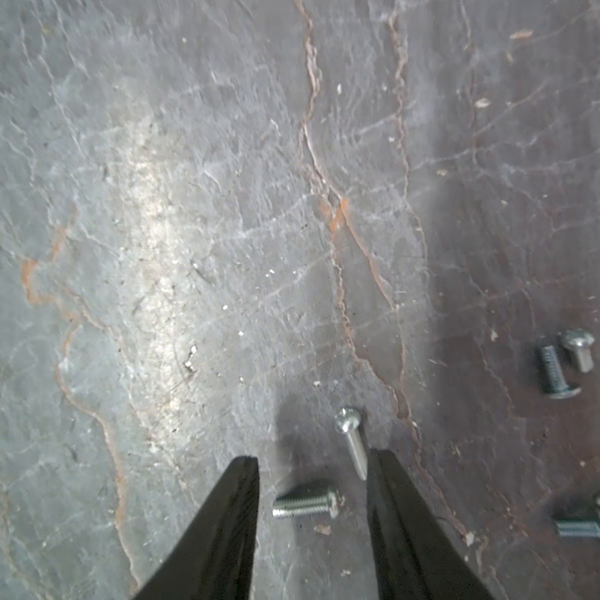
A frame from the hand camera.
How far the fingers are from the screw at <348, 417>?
Distance is 2.6 cm.

